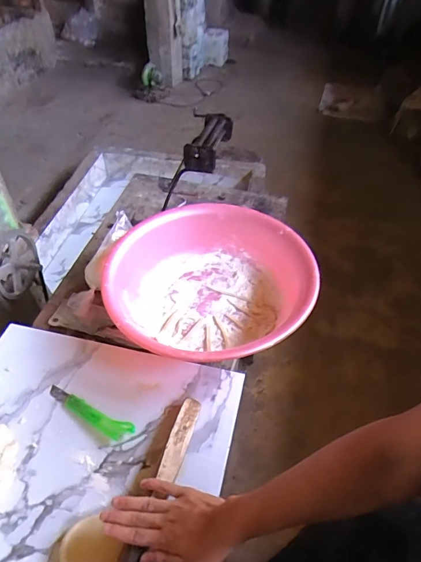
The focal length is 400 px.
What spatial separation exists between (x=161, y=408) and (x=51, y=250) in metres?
1.713

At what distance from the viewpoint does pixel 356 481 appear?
0.406 m

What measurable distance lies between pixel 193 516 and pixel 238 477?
97.1 cm

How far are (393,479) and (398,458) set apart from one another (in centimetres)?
2.3

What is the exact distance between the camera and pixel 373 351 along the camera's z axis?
187.4 centimetres

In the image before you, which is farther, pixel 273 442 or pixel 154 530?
pixel 273 442

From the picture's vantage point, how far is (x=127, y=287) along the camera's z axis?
2.812 ft

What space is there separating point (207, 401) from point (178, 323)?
0.195 meters

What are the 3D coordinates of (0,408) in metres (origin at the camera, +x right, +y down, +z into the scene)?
(-0.375, 0.228, 0.717)

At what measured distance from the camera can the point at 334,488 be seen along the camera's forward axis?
42.4cm

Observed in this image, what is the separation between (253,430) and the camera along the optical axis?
1.552 meters

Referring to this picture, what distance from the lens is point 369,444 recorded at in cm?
39.8

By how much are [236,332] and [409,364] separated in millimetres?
1071

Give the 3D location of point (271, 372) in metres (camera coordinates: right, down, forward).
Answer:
(0.270, 0.402, 1.764)

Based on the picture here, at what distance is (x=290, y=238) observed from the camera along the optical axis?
2.935 ft

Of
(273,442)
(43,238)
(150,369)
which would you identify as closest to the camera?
(150,369)

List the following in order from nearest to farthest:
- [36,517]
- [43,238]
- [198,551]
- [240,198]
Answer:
[198,551], [36,517], [240,198], [43,238]

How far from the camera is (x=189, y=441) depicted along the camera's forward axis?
25.90 inches

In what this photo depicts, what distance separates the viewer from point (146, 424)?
69.6cm

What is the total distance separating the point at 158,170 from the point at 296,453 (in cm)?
197.0

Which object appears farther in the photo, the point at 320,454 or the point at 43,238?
the point at 43,238

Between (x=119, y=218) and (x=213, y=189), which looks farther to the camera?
(x=213, y=189)

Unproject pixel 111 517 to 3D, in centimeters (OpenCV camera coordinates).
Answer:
(-13.6, 32.4, 55.0)
